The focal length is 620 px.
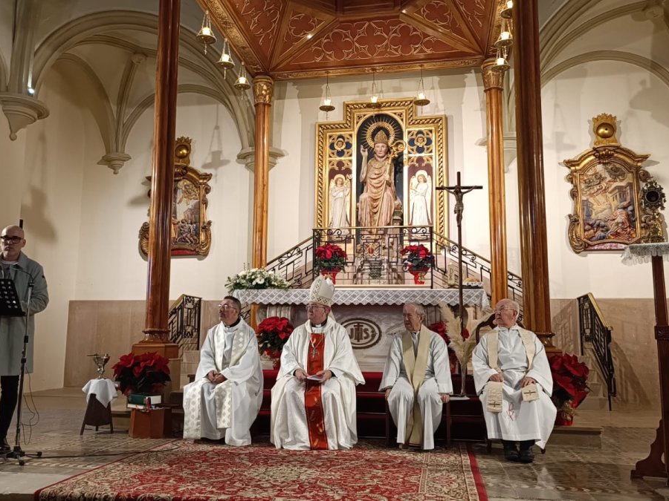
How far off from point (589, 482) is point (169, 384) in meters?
4.04

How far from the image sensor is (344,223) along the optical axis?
11075mm

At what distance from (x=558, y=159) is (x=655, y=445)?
7.58 meters

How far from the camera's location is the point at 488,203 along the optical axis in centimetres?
1051

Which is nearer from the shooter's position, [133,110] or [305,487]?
[305,487]

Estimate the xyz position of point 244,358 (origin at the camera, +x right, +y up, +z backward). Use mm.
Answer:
(-863, -1035, -5923)

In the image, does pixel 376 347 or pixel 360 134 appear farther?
pixel 360 134

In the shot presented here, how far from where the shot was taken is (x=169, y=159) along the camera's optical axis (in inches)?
276

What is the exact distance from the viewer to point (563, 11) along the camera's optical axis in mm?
9655

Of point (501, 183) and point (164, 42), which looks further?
point (501, 183)

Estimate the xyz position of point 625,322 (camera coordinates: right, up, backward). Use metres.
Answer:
(4.69, -1.16, -10.23)

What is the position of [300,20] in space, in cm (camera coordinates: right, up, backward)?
(-56, 376, -1017)

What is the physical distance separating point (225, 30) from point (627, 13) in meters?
6.53

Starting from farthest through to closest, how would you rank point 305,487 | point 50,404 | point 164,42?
point 50,404 > point 164,42 > point 305,487

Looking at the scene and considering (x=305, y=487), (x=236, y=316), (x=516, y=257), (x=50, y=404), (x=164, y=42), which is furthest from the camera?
(x=516, y=257)

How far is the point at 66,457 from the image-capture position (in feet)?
15.8

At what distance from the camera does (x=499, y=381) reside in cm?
520

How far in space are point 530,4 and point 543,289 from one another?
3.12m

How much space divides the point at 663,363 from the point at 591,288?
6.43 metres

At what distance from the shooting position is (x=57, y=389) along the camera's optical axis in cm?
1136

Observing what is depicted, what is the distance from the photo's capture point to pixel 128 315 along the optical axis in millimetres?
11765

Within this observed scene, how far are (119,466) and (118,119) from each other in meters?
9.40

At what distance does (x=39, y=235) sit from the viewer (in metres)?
11.0
